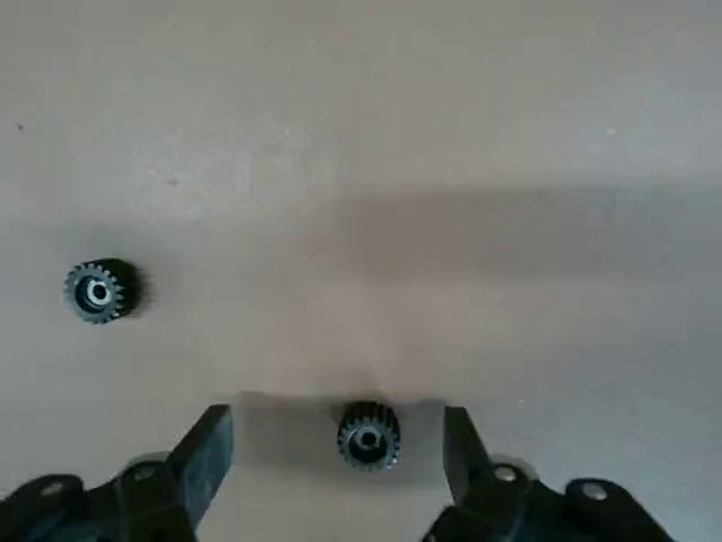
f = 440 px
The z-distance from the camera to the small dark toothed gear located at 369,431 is 0.151 m.
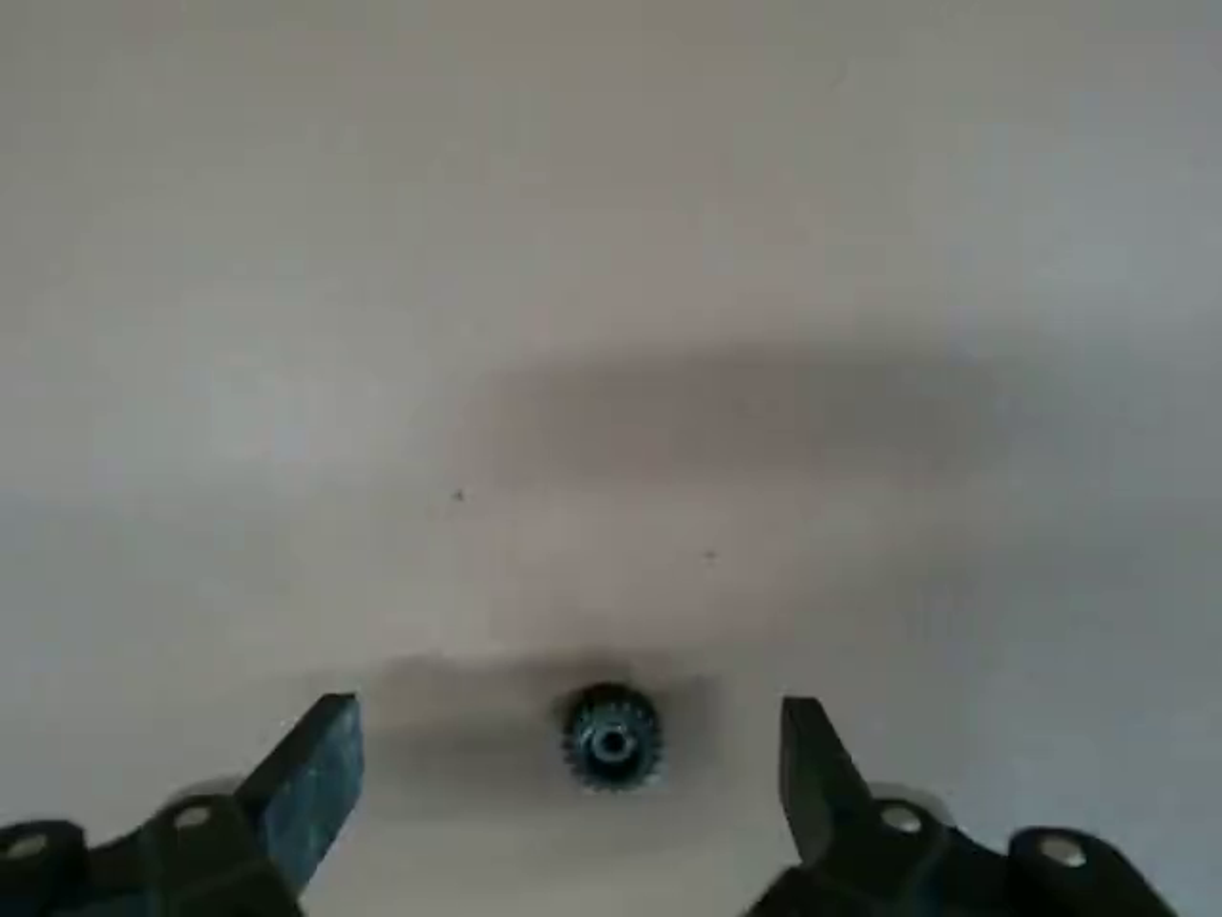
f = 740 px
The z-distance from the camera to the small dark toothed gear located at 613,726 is 0.162 m.
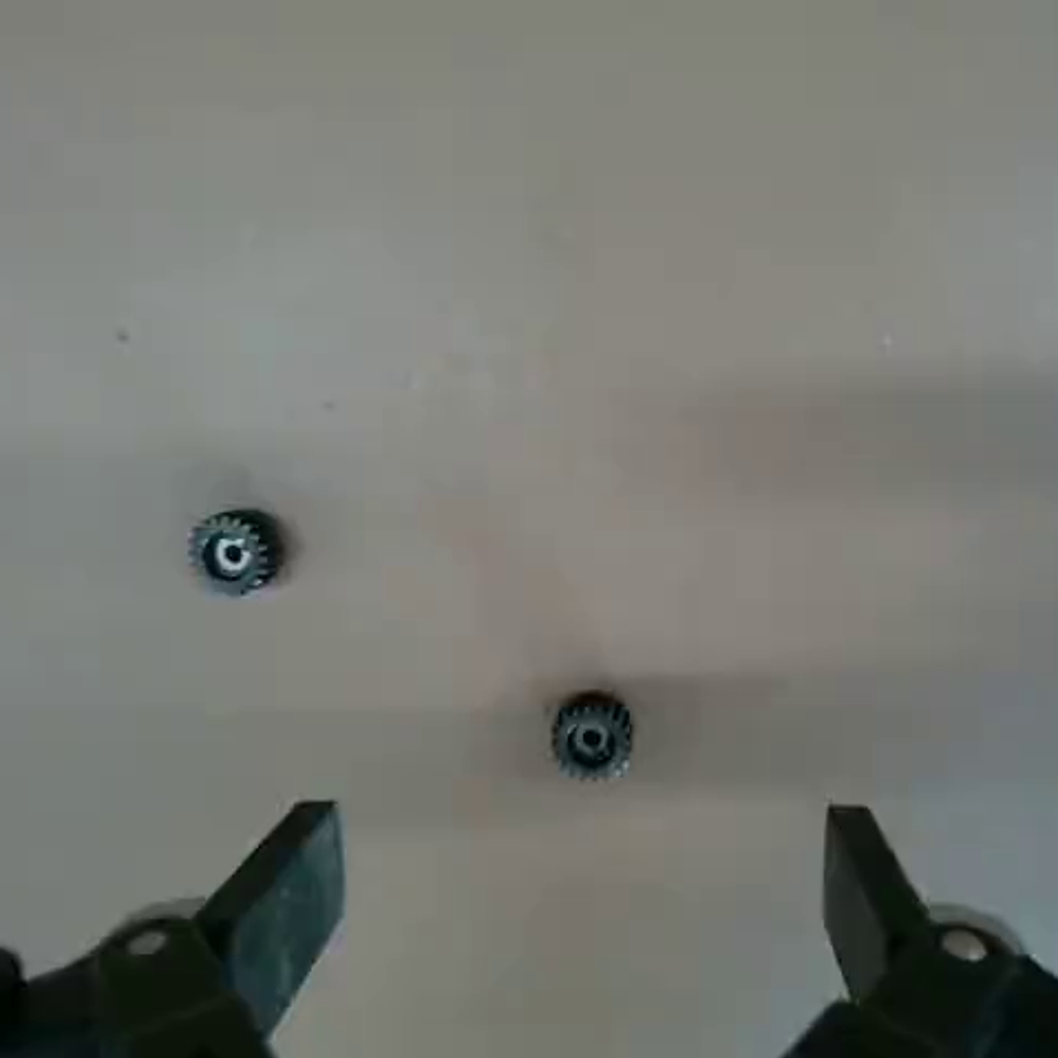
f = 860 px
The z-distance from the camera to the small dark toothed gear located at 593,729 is 0.230 m.
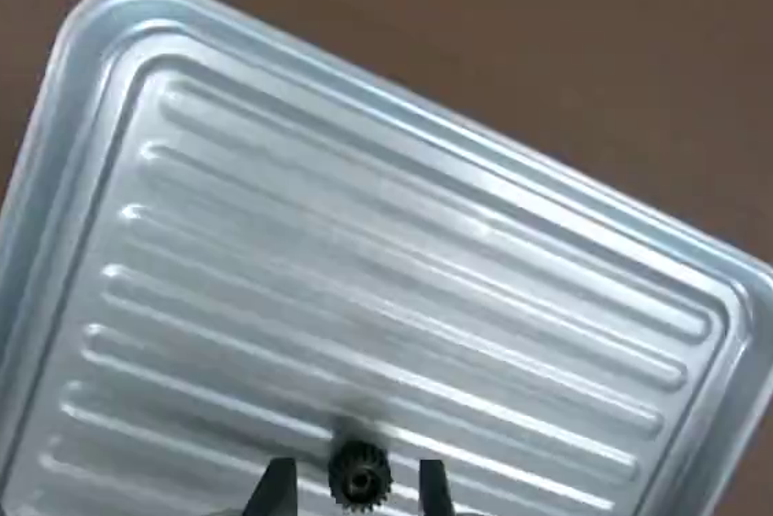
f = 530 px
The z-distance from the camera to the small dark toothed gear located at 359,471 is 0.177 m.
